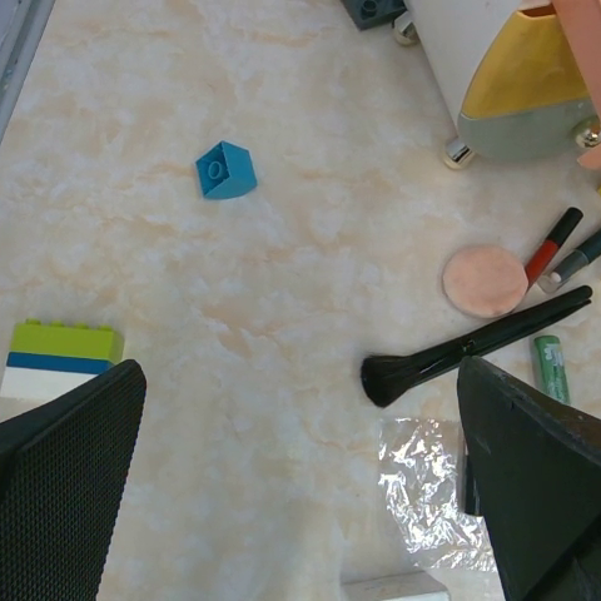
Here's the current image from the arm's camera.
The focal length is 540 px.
Question: How wide is the blue block at [223, 165], so I know how far to open the claw?
Answer: About 42 mm.

Question: So how far away from us is the blue block at [223, 165] in this picture?
Answer: About 397 mm.

Question: what is distance of the long black brush to the camera
Answer: About 370 mm.

